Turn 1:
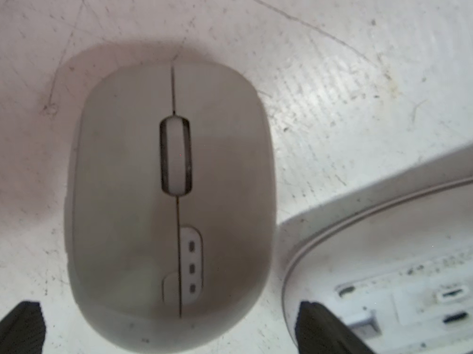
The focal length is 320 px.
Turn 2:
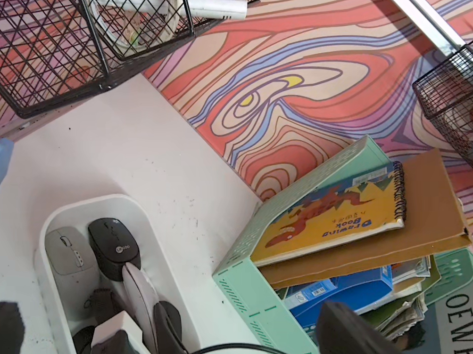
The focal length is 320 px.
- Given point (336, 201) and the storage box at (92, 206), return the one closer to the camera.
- the storage box at (92, 206)
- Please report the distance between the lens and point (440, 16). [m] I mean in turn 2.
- ~0.558 m
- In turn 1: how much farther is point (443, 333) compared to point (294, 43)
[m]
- ~0.033 m
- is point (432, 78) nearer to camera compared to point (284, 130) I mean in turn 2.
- yep
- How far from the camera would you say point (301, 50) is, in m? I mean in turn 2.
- ~0.663 m
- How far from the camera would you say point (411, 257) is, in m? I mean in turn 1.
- ~0.121 m
